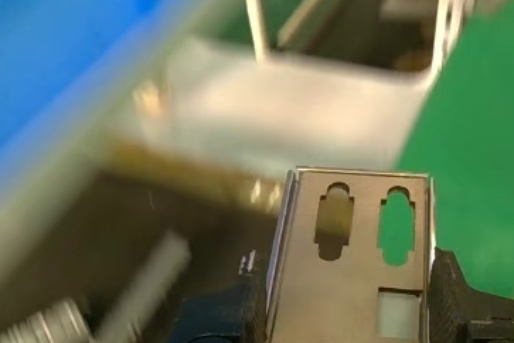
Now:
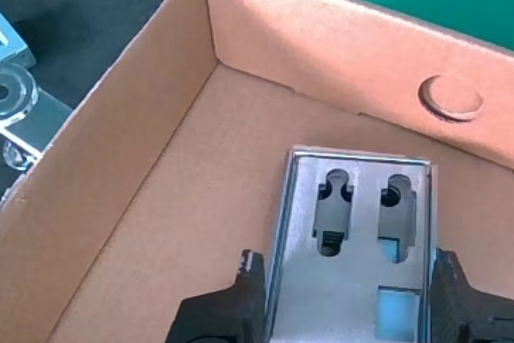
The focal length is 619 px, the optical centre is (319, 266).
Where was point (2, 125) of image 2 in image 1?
out of view
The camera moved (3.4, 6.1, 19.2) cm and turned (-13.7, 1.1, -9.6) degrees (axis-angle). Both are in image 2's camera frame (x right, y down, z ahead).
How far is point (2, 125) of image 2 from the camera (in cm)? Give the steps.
Match in image 1: out of view, so can't triangulate
Depth by eye ~ 21.8 cm
